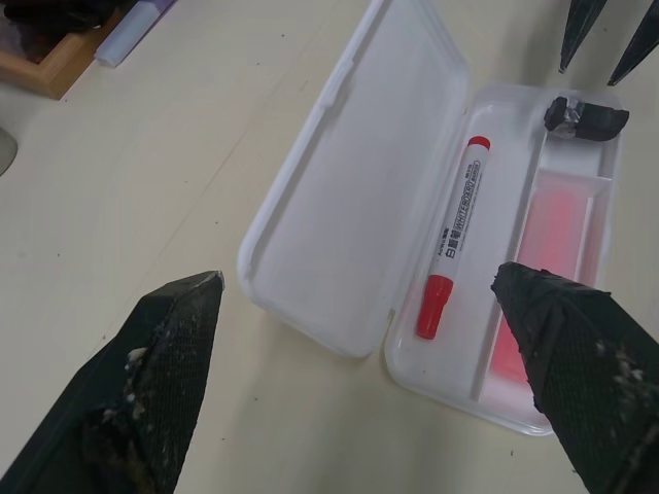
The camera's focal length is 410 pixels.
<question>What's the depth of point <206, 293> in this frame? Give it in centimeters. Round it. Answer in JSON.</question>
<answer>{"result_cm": 9}</answer>
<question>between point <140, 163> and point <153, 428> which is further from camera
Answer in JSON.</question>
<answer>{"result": "point <140, 163>"}</answer>
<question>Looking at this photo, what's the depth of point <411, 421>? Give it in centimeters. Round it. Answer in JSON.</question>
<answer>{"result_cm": 20}</answer>
